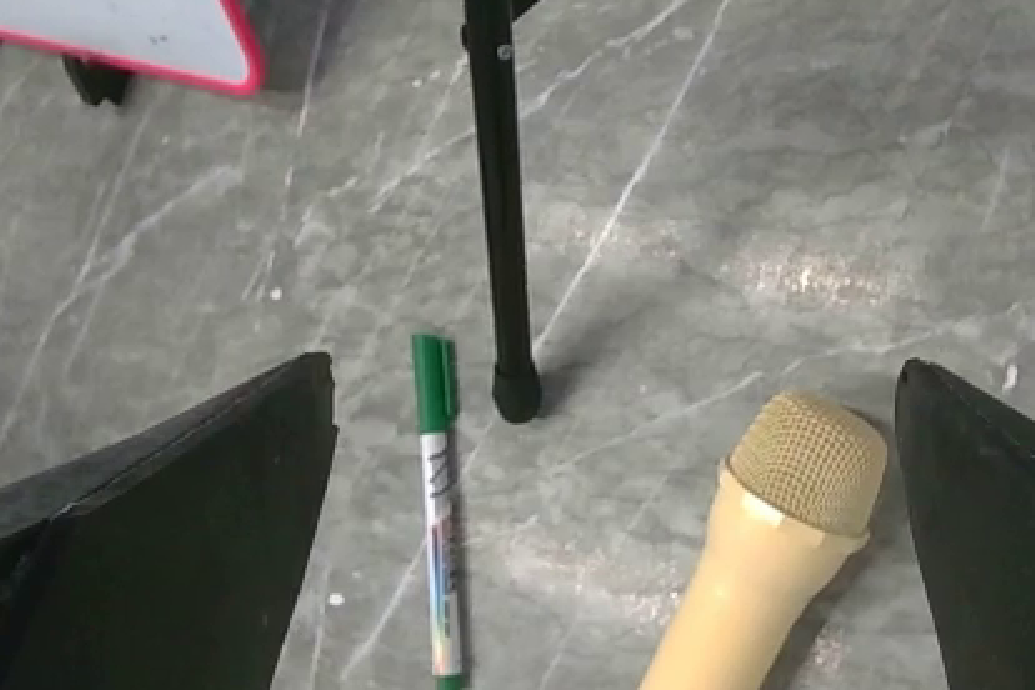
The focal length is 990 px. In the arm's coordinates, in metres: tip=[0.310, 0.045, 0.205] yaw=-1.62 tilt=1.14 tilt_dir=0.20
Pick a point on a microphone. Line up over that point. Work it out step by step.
Microphone: at (743, 643)
Spot straight below the gripper: (925, 425)
Error right in the picture ≈ -0.049 m
Error up in the picture ≈ -0.065 m
Picture right, in the arm's axes = (cos(yaw), sin(yaw)) = (cos(-1.62), sin(-1.62)) = (-0.049, -0.999)
Picture up, in the arm's axes = (-sin(yaw), cos(yaw)) = (0.999, -0.049)
Move = error right × picture right + error up × picture up = -0.049 × (-0.049, -0.999) + (-0.065) × (0.999, -0.049) = (-0.063, 0.052) m
New position = tip + move = (0.310, 0.045) + (-0.063, 0.052) = (0.247, 0.097) m
Distance to move = √((-0.063)² + 0.052²) = 0.082 m
Lined up to begin with (within 0.02 m)? 0.082 ≥ 0.02, so no
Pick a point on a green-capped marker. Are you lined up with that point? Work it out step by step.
Green-capped marker: at (436, 518)
Spot straight below the gripper: (925, 425)
Error right in the picture ≈ -0.193 m
Error up in the picture ≈ -0.035 m
Picture right, in the arm's axes = (cos(yaw), sin(yaw)) = (cos(-1.62), sin(-1.62)) = (-0.049, -0.999)
Picture up, in the arm's axes = (-sin(yaw), cos(yaw)) = (0.999, -0.049)
Move = error right × picture right + error up × picture up = -0.193 × (-0.049, -0.999) + (-0.035) × (0.999, -0.049) = (-0.026, 0.195) m
New position = tip + move = (0.310, 0.045) + (-0.026, 0.195) = (0.284, 0.240) m
Distance to move = √((-0.026)² + 0.195²) = 0.197 m
Lined up (within 0.02 m)? 0.197 ≥ 0.02, so no
